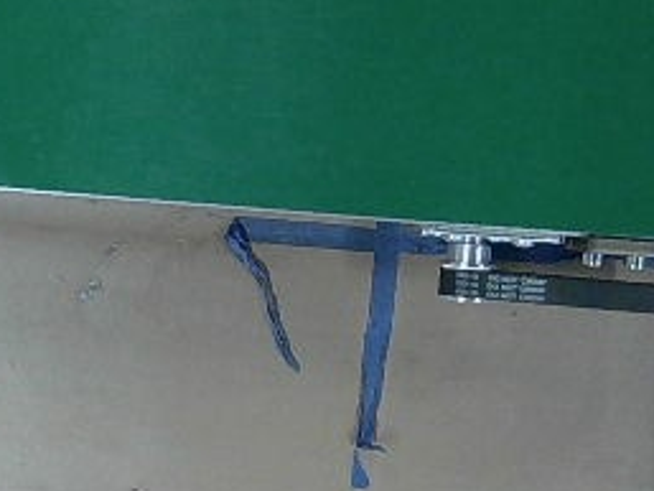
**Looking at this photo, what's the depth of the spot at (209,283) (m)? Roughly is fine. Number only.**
0.47

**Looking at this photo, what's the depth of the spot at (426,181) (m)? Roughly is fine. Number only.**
0.41

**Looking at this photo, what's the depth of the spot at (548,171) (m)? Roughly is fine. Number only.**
0.41

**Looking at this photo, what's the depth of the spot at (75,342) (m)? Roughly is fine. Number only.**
0.47

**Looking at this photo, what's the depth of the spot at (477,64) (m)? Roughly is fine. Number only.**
0.41

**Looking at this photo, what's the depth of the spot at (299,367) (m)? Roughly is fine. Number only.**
0.48

